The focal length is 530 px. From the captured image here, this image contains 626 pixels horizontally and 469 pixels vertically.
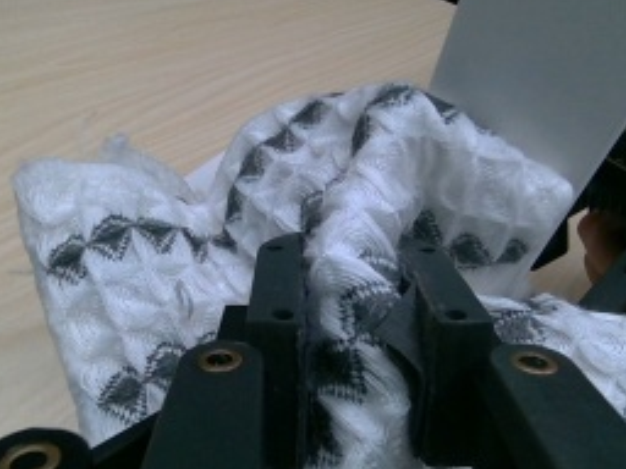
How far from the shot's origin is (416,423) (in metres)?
0.081

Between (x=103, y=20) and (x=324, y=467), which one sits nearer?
(x=324, y=467)

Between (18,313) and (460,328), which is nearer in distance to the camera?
(460,328)

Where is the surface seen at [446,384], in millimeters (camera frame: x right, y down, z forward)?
(19, 22, 76)

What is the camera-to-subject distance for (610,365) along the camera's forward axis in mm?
91

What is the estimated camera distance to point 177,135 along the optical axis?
12.09 inches

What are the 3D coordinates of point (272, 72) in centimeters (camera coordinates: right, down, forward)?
(-2.9, -11.7, 38.7)

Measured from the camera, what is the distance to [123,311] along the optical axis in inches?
4.34

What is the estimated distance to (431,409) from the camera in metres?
0.077

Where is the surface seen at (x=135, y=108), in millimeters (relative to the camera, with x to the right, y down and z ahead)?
(-107, -75, 319)

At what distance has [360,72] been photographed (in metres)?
0.413

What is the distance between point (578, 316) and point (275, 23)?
1.367 ft

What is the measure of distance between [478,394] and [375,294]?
22mm

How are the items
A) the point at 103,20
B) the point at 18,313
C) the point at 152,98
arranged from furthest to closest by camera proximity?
the point at 103,20 → the point at 152,98 → the point at 18,313

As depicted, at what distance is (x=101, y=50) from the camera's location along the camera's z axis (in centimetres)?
36.7

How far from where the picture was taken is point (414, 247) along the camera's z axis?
98 mm

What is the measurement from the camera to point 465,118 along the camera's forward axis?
116mm

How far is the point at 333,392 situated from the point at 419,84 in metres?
0.370

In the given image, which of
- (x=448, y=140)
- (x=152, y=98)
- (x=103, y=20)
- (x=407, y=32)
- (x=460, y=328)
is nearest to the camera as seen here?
(x=460, y=328)

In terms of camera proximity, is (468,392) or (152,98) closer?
(468,392)

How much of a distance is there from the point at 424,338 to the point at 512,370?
0.050 feet

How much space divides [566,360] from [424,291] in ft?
0.072

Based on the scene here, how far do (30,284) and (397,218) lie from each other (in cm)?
17.0
